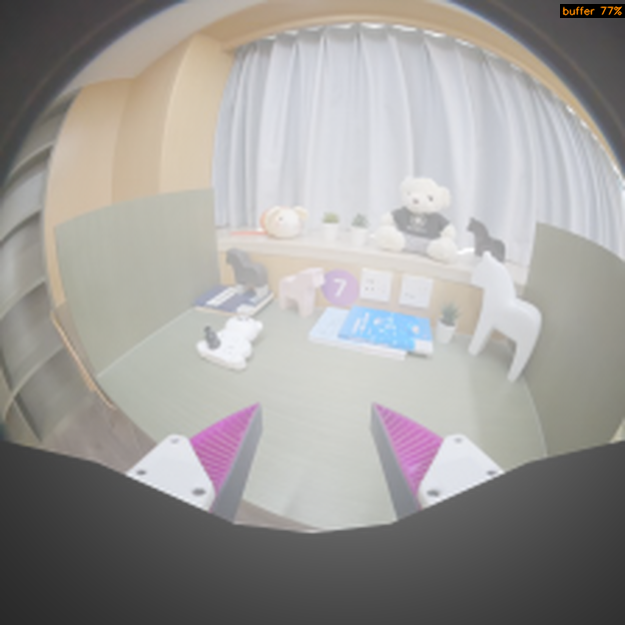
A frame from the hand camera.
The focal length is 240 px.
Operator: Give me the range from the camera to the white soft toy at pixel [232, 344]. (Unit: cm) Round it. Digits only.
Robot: 52
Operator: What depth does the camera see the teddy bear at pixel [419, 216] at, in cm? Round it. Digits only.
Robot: 62
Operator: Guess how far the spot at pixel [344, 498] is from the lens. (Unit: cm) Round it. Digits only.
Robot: 26
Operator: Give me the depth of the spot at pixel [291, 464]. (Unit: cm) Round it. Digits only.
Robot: 31
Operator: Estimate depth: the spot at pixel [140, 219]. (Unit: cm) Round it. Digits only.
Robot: 49
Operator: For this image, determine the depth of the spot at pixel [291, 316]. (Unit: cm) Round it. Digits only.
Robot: 73
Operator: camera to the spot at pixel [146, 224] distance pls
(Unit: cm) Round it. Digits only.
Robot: 51
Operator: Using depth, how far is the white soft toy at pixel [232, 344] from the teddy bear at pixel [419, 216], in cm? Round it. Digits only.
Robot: 61
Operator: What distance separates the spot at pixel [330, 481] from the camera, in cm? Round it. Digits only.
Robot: 29
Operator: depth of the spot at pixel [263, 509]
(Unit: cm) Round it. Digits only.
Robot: 24
